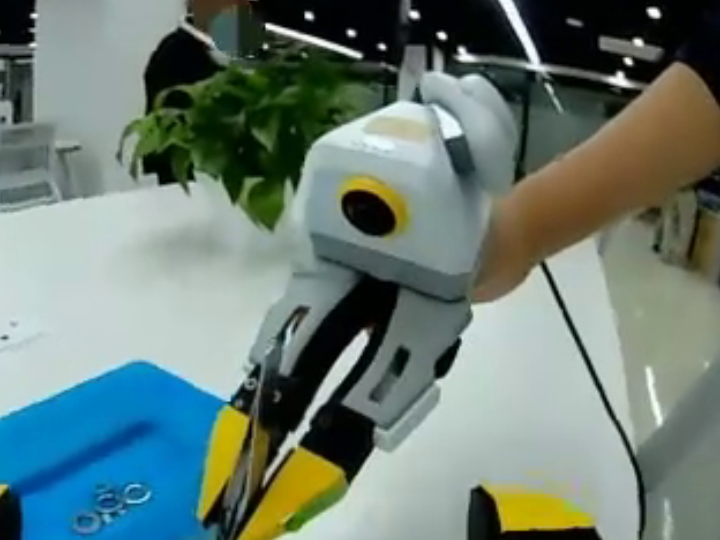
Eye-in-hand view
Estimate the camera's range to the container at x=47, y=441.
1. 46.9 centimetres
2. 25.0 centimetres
2
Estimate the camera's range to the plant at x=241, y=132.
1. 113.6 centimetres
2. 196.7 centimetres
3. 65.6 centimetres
3
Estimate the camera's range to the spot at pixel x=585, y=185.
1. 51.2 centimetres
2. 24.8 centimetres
2
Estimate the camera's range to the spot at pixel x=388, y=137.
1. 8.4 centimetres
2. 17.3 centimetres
2
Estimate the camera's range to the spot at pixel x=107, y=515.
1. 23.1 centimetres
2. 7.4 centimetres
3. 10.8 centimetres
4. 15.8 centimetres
1
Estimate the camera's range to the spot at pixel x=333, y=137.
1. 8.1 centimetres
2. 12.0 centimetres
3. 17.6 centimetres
3
